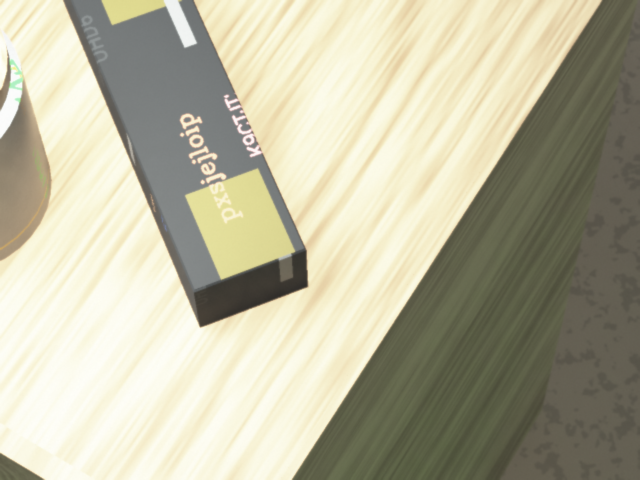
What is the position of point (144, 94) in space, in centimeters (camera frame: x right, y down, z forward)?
(-7.7, -6.4, 89.1)

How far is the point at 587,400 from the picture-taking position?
157.8 cm

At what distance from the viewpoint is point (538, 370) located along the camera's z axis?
1.433 m

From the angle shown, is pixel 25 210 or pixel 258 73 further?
pixel 258 73

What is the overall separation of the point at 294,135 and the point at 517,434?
2.076 feet

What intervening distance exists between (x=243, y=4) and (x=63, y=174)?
120 millimetres

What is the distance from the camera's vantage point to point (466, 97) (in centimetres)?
93.4

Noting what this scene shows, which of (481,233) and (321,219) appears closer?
(321,219)

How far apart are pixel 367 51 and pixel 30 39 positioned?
0.517 ft

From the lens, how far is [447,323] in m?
1.009

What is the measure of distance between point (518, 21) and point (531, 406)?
59.8 centimetres

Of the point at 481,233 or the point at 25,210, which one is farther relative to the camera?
the point at 481,233

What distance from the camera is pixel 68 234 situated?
0.906m

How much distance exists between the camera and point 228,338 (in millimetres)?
884

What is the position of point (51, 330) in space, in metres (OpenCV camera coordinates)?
(-0.117, 0.039, 0.886)

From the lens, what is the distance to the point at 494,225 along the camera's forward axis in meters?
0.993

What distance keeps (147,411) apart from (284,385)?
0.196 feet

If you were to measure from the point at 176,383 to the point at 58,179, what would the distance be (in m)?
0.114

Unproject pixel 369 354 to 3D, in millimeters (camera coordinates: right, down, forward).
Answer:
(21, 49, 879)

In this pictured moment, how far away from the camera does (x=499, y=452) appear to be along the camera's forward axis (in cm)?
146.3

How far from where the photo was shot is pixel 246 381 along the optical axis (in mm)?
875
